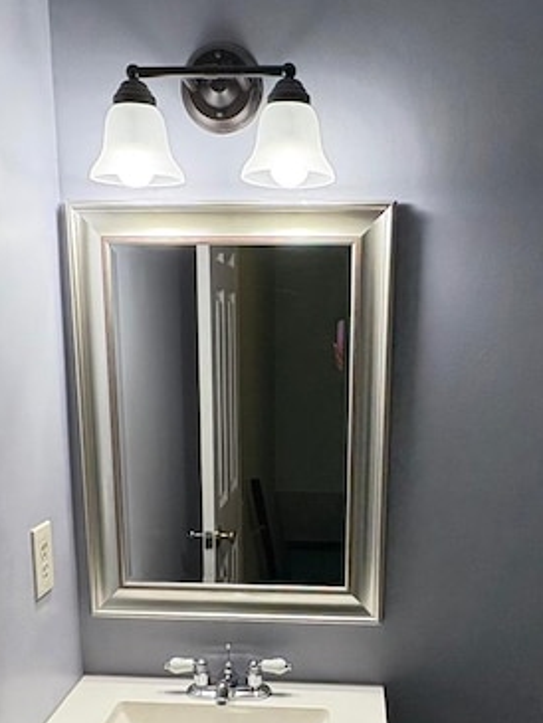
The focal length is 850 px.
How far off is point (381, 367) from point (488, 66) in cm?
53

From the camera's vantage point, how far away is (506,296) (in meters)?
1.55

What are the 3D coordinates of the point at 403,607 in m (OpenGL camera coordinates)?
(0.26, -0.48, -1.58)

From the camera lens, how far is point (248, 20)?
1.59m

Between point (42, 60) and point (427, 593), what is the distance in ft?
3.80

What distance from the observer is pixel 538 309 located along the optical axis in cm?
154

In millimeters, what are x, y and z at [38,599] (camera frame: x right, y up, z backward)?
(-405, -415, -1436)

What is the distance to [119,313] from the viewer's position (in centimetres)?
165

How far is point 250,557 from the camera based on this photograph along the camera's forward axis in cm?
163

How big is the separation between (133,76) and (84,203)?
0.78 feet

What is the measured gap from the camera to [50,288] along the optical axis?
5.20 feet

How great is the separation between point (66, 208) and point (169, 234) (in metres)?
0.19

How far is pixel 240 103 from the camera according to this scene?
158cm

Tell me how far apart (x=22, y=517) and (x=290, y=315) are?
599 millimetres

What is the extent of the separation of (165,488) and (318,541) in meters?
0.32

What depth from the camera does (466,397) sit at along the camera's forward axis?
1.56 metres

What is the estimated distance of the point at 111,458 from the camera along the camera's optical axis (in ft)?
5.42

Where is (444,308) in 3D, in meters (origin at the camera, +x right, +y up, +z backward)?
(0.31, 0.09, -1.57)
